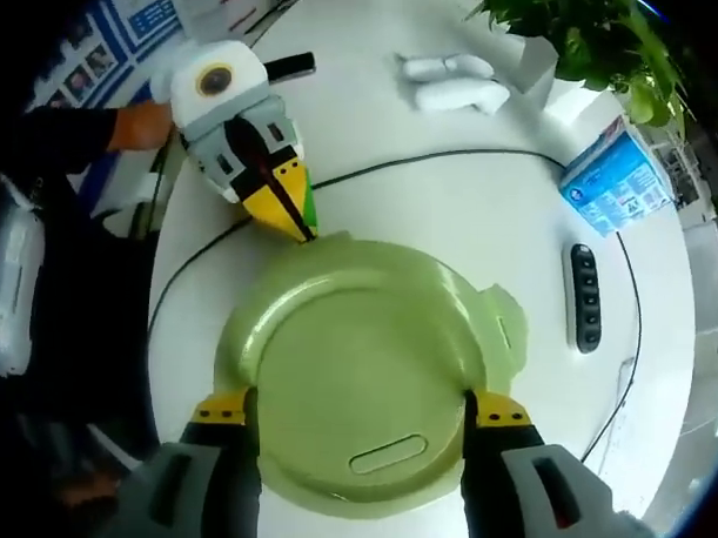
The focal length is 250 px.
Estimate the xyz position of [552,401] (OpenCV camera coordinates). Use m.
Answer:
(0.196, 0.133, 0.167)

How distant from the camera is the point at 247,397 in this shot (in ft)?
0.286

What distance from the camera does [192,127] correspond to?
0.132 metres

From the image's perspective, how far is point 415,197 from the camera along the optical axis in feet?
0.723

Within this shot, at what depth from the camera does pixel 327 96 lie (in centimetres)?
26.0

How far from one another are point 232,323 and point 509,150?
32.7 cm

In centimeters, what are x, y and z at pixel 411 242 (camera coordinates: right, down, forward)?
(4.5, -2.3, 21.0)

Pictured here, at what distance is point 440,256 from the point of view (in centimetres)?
20.6

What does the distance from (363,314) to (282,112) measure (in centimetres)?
16.2

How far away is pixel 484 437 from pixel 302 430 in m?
0.091

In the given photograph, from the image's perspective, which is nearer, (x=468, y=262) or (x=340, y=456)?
(x=340, y=456)

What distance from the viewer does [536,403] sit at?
169 millimetres

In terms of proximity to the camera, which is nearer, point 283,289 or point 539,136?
point 283,289

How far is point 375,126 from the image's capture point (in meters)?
0.244

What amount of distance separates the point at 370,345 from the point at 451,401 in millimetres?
53

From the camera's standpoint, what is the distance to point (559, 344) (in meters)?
0.182

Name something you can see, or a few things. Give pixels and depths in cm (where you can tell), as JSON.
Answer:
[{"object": "green lid", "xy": [360, 369], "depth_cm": 11.9}, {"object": "tabletop", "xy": [448, 187], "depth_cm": 22.3}, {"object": "blue packet", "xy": [616, 181]}, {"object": "remote", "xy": [585, 300]}]

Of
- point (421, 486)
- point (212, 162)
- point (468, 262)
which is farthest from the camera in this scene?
point (468, 262)
